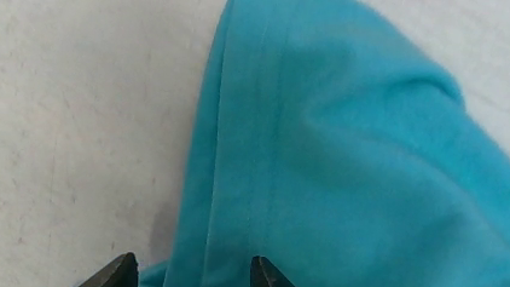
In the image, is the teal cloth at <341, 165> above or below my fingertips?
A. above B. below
A.
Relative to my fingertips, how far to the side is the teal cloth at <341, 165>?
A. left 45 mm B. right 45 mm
B.
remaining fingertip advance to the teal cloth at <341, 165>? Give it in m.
0.021 m
